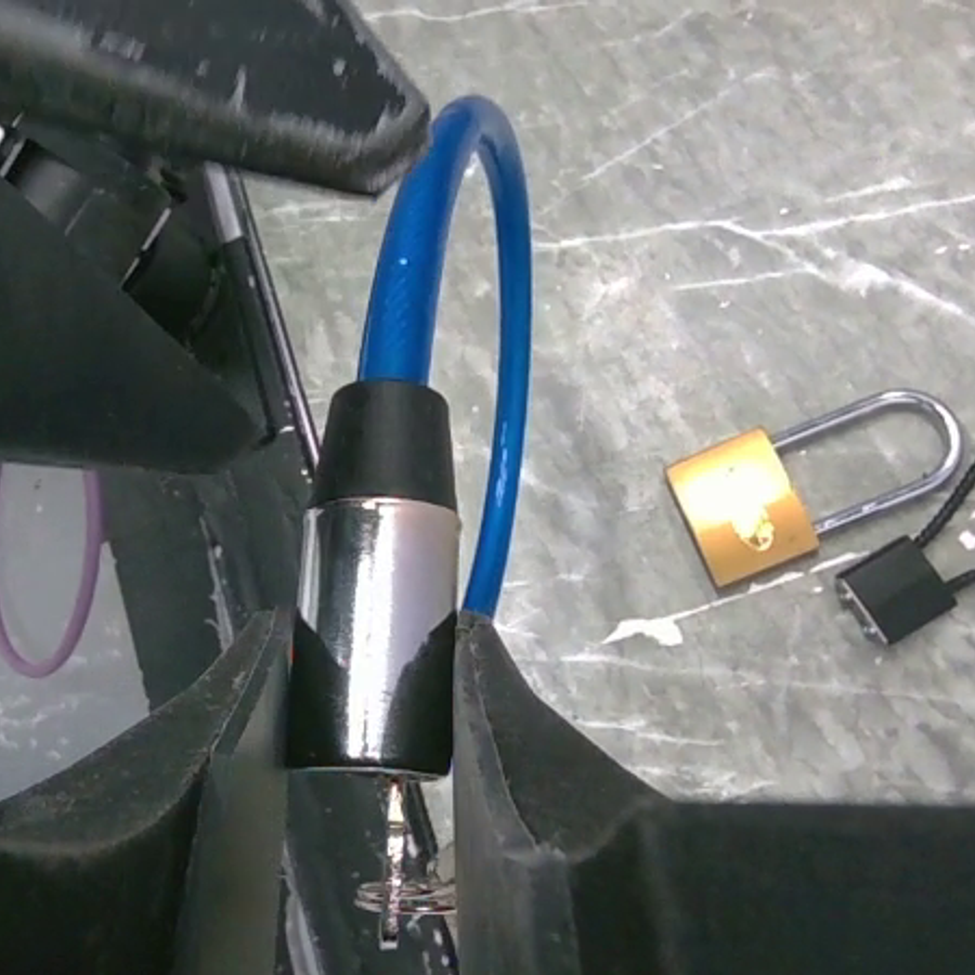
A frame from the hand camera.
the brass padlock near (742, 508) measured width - 4.8 centimeters
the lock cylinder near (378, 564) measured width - 2.3 centimeters
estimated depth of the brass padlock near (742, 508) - 39.5 centimeters
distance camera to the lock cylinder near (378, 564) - 13.5 centimeters
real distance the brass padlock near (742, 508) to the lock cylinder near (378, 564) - 29.7 centimeters
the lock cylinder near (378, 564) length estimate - 5.9 centimeters
